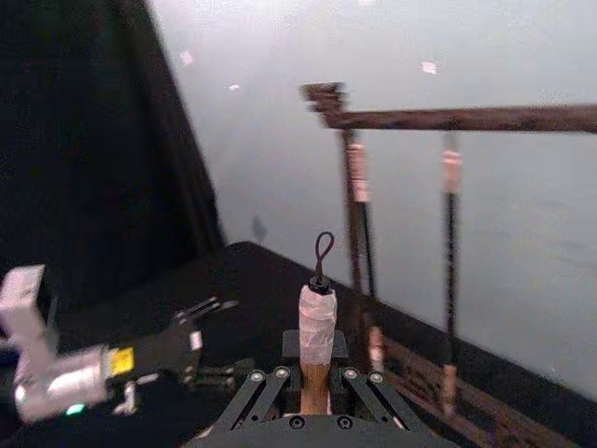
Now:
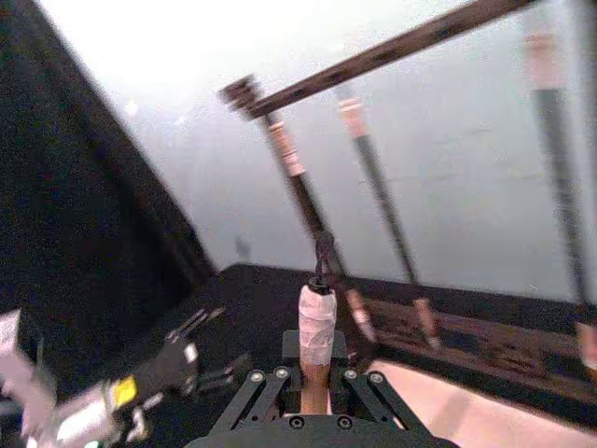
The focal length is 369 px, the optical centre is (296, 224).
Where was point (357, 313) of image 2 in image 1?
[375, 350]
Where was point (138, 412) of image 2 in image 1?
[131, 386]
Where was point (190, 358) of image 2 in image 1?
[194, 346]
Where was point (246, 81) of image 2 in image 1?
[335, 88]
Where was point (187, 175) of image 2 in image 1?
[225, 142]
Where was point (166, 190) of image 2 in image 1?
[197, 150]
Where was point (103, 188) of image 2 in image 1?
[136, 131]
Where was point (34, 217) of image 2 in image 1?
[63, 144]
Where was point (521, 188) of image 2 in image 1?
[583, 272]
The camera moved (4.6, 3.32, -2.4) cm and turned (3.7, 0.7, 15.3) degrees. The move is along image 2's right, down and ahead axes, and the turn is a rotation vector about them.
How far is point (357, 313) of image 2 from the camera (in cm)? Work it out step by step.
Match in image 1: (375, 350)
Lens distortion: small
With the camera's turn undone = (375, 350) rotated by (-3.7, -0.7, -15.3) degrees = (406, 351)
Shift in x = 406 - 357 = 49 px
Pixels from centre = 406 - 296 = 110 px
Depth = (focal length × move right - pixels from centre × move ahead) / shift = (369 × 4.6 - 110 × (-2.4)) / 49 = (1697.4 - (-264)) / 49 = 1961.4 / 49 = 40.0 cm
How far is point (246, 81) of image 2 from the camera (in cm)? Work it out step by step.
Match in image 1: (335, 88)
Lens distortion: small
With the camera's turn undone = (335, 88) rotated by (-3.7, -0.7, -15.3) degrees = (296, 110)
Shift in x = 296 - 246 = 50 px
Pixels from centre = 296 - 296 = 0 px
Depth = (focal length × move right - pixels from centre × move ahead) / shift = (369 × 4.6 - 0 × (-2.4)) / 50 = (1697.4 - 0) / 50 = 1697.4 / 50 = 33.9 cm
